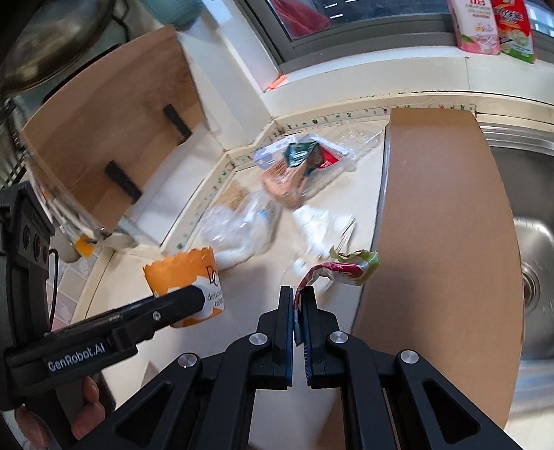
Out of the wooden shelf at (110, 131) and the point at (468, 306), which is closer in? Reply in plain English.
The point at (468, 306), by the look of it.
is the camera less than 48 cm away from the point at (200, 91)
Write 1 for yes and 0 for no.
1
Let me check the distance from the point at (200, 66) to the wooden shelf at (110, 131). Reply in plain English.
About 19.8 cm, straight-line.
How far would I have to move to get from the point at (468, 306) to the point at (477, 211) in a straight line? Reply in plain English.
Roughly 10.4 cm in a straight line.
how far is the point at (383, 75) from the point at (267, 408) in real life
Reply in plain English.
It comes to 50.1 cm.
From the camera, how far is the point at (383, 75)? Reply in plain English.
Roughly 31.2 cm.
What's the length of the vector from the point at (200, 91) to the point at (362, 415)? Reply in plain English.
47.7 cm or so.
